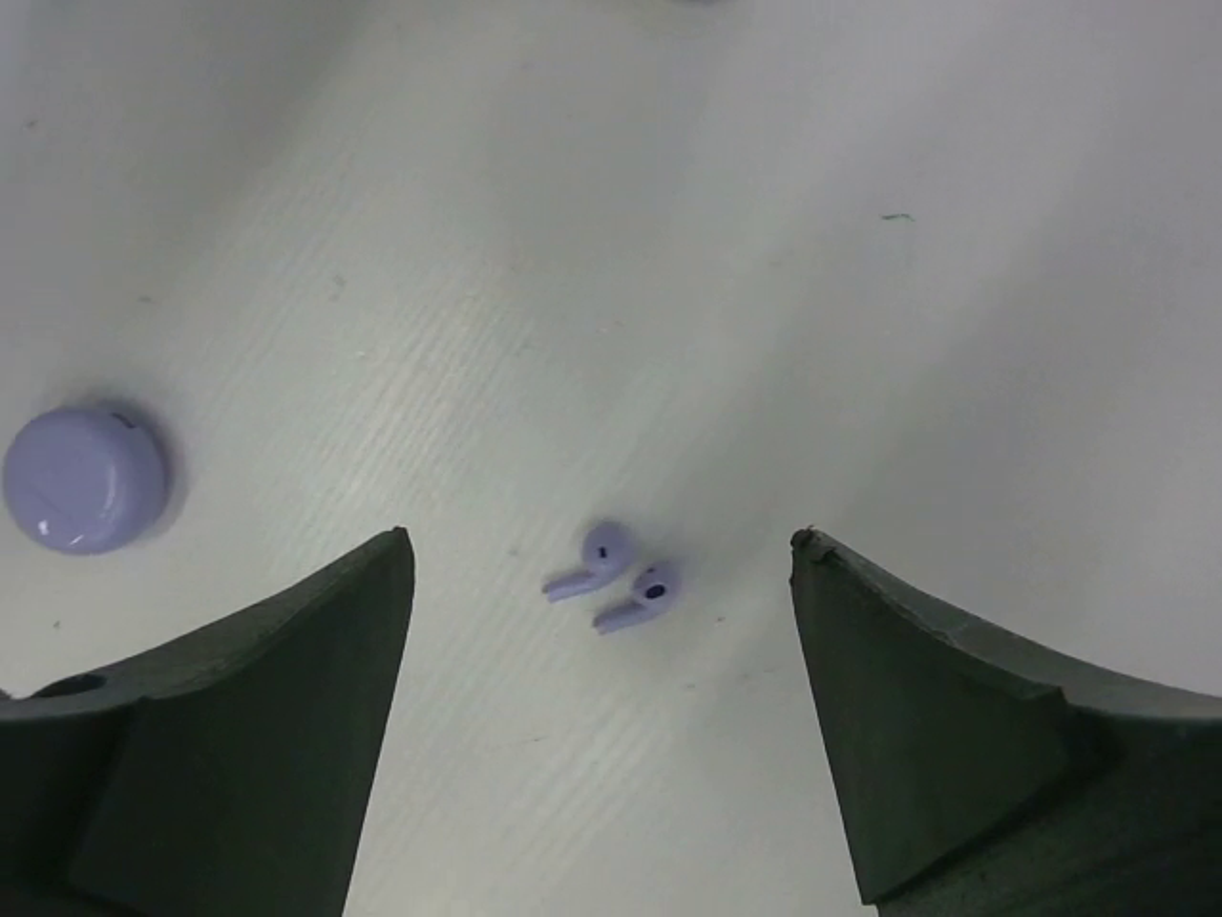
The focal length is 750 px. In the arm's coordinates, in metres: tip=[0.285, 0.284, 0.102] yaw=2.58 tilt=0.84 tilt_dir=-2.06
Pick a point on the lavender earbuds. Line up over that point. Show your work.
Lavender earbuds: pixel (646, 589)
Spot straight below the gripper: (624, 499)
Offset right in the image ~ 0.006 m
Offset up in the image ~ -0.027 m
Image right, in the arm's axes = (cos(yaw), sin(yaw)) = (cos(2.58), sin(2.58)) = (-0.846, 0.533)
Image up, in the arm's axes = (-sin(yaw), cos(yaw)) = (-0.533, -0.846)
Move = offset right * image right + offset up * image up = 0.006 * (-0.846, 0.533) + (-0.027) * (-0.533, -0.846) = (0.009, 0.026) m
New position = tip + move = (0.285, 0.284) + (0.009, 0.026) = (0.294, 0.310) m
Length of the move = sqrt(0.009**2 + 0.026**2) = 0.028 m
Already lined up (within 0.02 m)? 0.028 >= 0.02, so no
